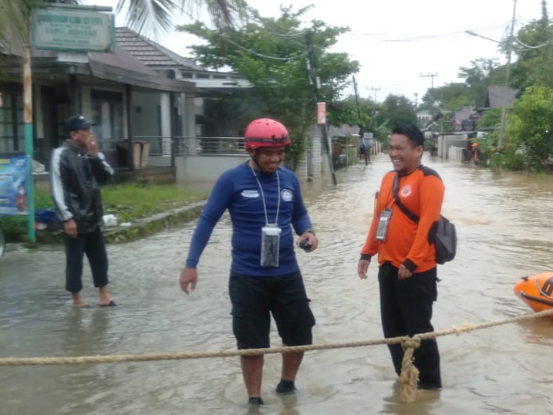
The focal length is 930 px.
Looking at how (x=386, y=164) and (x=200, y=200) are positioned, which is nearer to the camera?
(x=200, y=200)

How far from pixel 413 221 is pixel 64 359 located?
2574 mm

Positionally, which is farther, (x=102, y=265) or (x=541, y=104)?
(x=541, y=104)

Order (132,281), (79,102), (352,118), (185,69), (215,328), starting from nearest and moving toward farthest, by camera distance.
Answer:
(215,328), (132,281), (79,102), (185,69), (352,118)

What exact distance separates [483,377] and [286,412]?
1635 mm

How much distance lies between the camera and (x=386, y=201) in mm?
5876

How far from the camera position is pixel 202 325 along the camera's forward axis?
8563 mm

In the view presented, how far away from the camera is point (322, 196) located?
1130 inches

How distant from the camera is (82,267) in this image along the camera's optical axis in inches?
360

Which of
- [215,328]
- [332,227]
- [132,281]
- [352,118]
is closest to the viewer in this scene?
[215,328]

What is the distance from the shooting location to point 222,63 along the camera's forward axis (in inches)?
1402

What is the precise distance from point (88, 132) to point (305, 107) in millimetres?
26253

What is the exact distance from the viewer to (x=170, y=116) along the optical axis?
31.8m

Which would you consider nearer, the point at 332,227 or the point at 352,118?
the point at 332,227

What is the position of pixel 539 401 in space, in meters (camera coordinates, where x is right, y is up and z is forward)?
(1.73, -1.28, 5.93)

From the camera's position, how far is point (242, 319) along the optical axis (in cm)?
560

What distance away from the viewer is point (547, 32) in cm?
5132

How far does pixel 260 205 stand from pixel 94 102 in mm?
20216

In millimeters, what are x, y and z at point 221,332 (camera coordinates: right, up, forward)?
(-477, -1105, 8301)

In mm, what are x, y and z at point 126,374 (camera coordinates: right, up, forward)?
(-1078, -1220, 6893)

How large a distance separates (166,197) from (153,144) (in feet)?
33.5

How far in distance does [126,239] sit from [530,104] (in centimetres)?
2617

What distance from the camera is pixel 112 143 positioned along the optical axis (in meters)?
26.2
